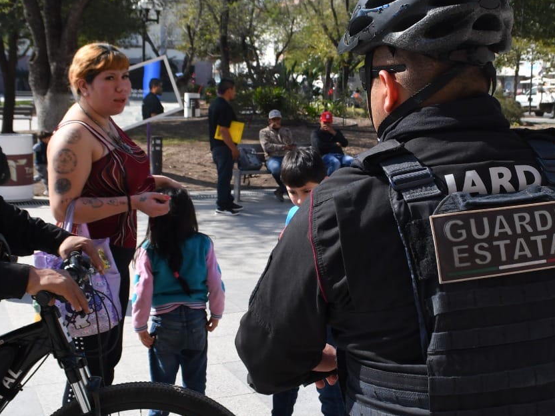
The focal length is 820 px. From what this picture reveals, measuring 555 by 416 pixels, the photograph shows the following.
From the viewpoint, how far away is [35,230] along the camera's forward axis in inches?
117

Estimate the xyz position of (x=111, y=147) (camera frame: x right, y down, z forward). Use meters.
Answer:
(-0.71, -0.26, 3.55)

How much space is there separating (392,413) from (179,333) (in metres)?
2.35

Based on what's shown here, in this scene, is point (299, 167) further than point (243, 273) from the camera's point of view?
No

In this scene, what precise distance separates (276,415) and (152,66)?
8784 millimetres

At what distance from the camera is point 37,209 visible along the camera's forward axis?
11025 millimetres

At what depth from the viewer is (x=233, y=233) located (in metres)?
9.67

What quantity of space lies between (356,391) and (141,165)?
7.11 feet

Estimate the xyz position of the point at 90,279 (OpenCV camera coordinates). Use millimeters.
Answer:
(-709, 269, 3178)

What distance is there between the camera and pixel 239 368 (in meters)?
5.14

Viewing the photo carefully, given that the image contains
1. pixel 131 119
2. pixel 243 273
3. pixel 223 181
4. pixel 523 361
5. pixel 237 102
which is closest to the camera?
pixel 523 361

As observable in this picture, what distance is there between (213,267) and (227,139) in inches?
286

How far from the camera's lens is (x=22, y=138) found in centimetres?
1122

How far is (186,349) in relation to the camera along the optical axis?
150 inches

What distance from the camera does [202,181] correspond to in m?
14.1

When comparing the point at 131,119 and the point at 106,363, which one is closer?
the point at 106,363

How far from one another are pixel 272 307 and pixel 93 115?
210 centimetres

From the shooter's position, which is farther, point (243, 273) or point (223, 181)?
point (223, 181)

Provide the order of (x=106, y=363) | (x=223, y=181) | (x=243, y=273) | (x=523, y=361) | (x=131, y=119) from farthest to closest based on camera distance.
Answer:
(x=131, y=119), (x=223, y=181), (x=243, y=273), (x=106, y=363), (x=523, y=361)

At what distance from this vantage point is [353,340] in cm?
161

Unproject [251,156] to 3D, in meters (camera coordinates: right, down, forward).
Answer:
(-0.38, -0.78, 12.33)

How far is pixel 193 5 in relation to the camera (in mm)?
34829

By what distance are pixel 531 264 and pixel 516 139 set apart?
301 millimetres
